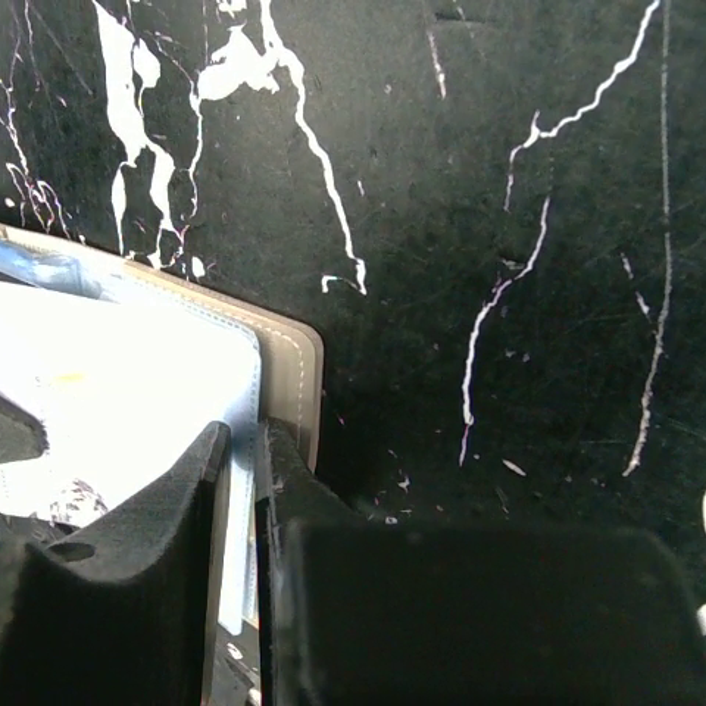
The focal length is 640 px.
> Relative to where the hand is now, is the white card at x=128, y=374 left or right?
Left.
> How far in front of the end effector tip, along its axis, is the white card at x=128, y=374?
Roughly 20 millimetres.
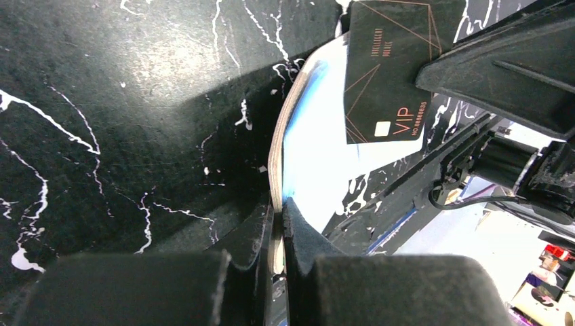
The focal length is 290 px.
> Relative to where the hand is now, is the black card at x=402, y=30 left or right?
Right.
> How far in front of the end effector tip, along its axis, is the black card at x=402, y=30?
Roughly 70 millimetres.
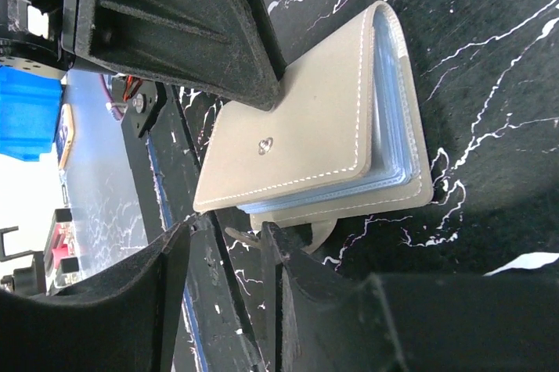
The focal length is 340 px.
> Relative to where the hand is now, is the card holder at x=317, y=160 left or right?
Right.
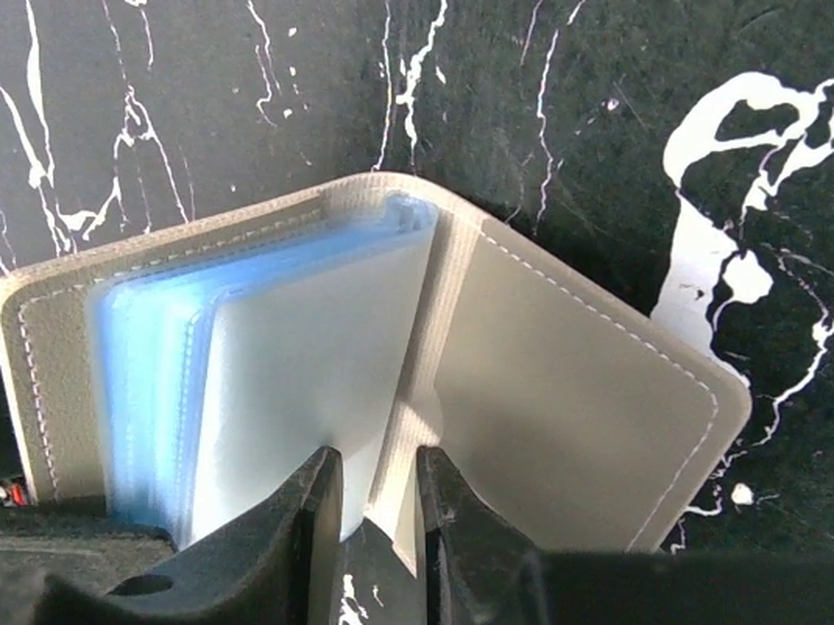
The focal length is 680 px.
> Relative to where the hand is now, is the card holder at x=585, y=416 left or right?
Right.
